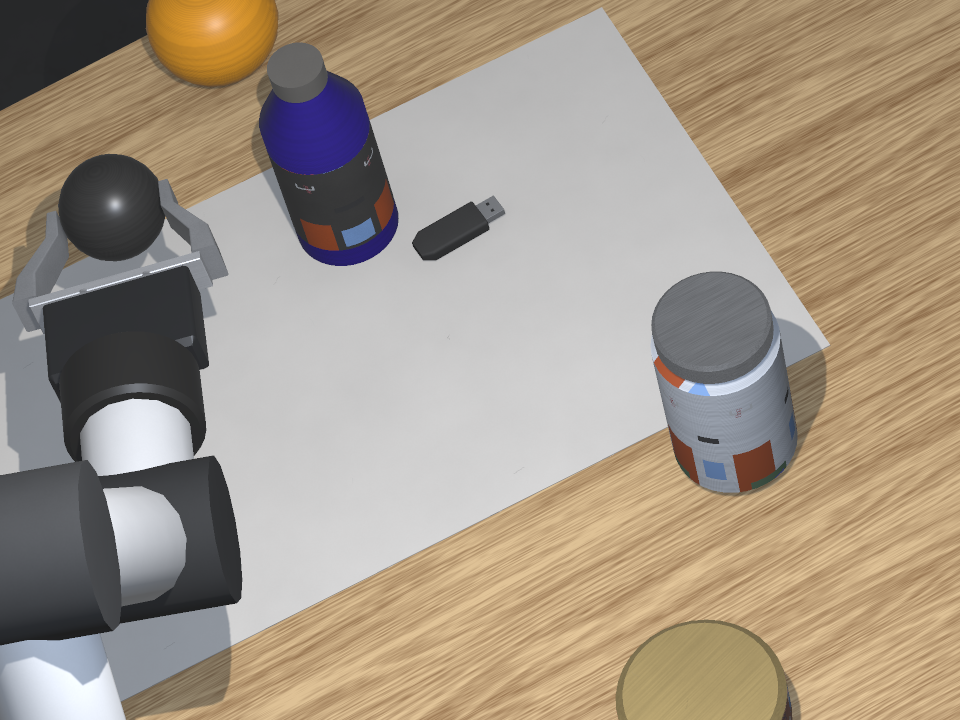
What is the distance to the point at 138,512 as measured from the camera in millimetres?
1689

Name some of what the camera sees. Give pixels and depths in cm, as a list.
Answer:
- plug (456, 229): 203.2 cm
- jar (723, 382): 183.2 cm

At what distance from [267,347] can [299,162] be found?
0.376 feet

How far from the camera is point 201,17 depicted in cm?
207.3

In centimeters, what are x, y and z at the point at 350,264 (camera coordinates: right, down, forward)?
(-7.1, -5.3, 204.0)

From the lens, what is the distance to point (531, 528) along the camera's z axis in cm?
192.9

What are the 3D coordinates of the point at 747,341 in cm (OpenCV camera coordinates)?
(13.2, -0.9, 182.7)

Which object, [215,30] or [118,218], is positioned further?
[215,30]

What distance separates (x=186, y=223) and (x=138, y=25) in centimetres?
146.6

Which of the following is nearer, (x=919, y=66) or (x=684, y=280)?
(x=684, y=280)

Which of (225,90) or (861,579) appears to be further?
(225,90)

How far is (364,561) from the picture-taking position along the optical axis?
6.345ft

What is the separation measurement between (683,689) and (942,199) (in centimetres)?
34.1

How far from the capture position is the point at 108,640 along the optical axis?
6.342 feet

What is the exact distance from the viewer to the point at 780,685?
1816 millimetres

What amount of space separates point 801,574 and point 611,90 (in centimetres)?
33.5

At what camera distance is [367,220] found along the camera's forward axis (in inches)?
79.36

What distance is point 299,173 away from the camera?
1972mm
